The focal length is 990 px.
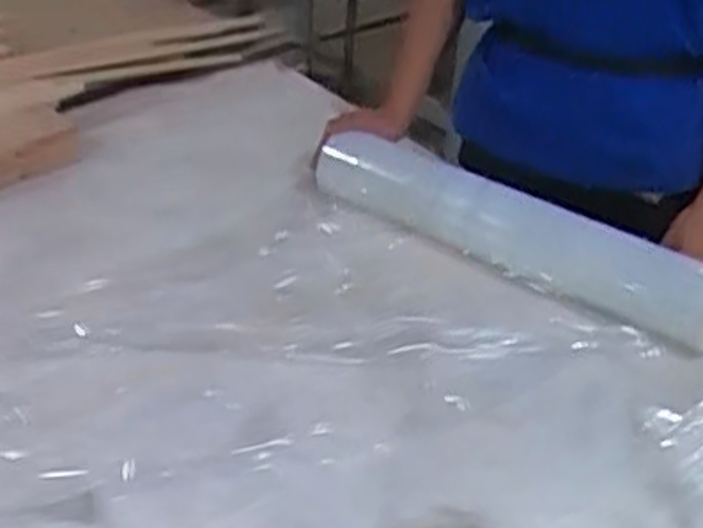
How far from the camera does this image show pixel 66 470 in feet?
2.727

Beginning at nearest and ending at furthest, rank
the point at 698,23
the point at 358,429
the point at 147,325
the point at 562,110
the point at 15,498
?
the point at 15,498, the point at 358,429, the point at 147,325, the point at 698,23, the point at 562,110

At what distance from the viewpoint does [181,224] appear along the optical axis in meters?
1.193

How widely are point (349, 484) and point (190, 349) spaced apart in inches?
9.33

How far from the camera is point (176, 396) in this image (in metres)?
0.945

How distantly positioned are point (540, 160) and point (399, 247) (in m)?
0.332

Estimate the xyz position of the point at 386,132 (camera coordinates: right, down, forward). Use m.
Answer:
(0.045, -0.169, 1.273)

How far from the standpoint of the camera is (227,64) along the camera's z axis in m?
1.636

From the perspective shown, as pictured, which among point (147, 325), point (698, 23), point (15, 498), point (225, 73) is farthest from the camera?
point (225, 73)

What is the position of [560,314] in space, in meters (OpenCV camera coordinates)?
(0.233, 0.056, 1.106)

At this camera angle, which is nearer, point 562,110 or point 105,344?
point 105,344

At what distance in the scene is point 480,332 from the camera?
1.053m

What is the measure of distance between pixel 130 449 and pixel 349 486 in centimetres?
19.6

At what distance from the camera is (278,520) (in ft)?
2.750

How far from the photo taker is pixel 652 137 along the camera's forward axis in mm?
1226

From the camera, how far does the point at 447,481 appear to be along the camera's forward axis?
0.880m

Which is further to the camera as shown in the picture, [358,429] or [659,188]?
[659,188]

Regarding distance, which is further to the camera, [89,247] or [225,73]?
[225,73]

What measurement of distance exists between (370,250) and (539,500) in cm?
39.3

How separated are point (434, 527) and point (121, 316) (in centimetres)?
39.6

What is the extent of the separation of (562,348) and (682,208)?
295 mm

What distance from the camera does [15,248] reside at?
1.044 meters

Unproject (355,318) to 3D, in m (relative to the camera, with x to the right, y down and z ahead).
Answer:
(0.004, 0.058, 1.060)
